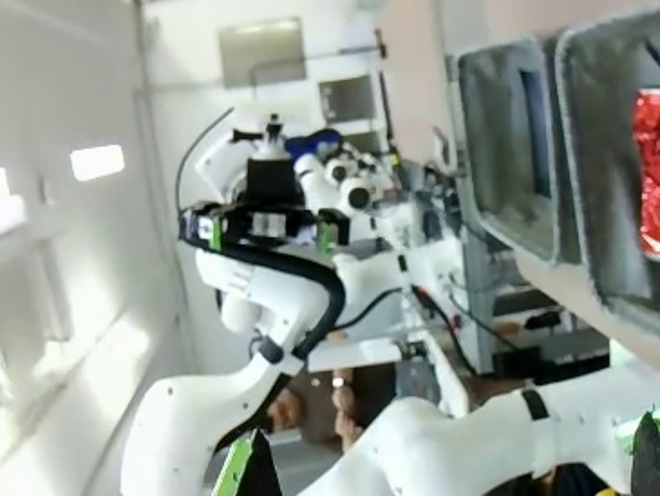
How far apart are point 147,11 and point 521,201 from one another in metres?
5.11

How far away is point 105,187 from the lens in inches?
159.34

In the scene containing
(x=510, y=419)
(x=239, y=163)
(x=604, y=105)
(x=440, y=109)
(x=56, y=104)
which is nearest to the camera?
(x=604, y=105)

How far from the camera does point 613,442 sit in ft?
2.57

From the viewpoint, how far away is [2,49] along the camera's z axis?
282.1 cm

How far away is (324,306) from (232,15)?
16.110ft

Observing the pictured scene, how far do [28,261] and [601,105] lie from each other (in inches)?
112.89

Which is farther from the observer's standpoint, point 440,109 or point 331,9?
point 331,9

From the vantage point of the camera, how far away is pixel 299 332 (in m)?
0.81

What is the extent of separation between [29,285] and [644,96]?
290.4cm

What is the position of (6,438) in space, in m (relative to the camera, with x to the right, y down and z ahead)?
(-1.298, 0.729, 2.337)

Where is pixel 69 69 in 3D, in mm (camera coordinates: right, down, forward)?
(-1570, -1055, 3663)

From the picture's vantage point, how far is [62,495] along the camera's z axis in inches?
104.76

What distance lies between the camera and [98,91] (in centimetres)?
413.8

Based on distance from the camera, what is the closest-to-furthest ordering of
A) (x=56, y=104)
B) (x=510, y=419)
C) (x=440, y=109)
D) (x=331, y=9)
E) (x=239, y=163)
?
(x=239, y=163)
(x=510, y=419)
(x=440, y=109)
(x=56, y=104)
(x=331, y=9)

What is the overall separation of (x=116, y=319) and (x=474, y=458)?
3.40m

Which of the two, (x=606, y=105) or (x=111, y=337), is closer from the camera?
(x=606, y=105)

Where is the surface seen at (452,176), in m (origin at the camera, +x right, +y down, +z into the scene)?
(0.329, -0.194, 1.760)

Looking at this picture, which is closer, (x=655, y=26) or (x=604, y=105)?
(x=655, y=26)

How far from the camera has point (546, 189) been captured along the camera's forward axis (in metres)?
0.77

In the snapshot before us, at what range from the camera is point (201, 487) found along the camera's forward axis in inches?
29.90

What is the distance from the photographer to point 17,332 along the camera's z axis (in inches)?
102.74

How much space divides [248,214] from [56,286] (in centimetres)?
278.5
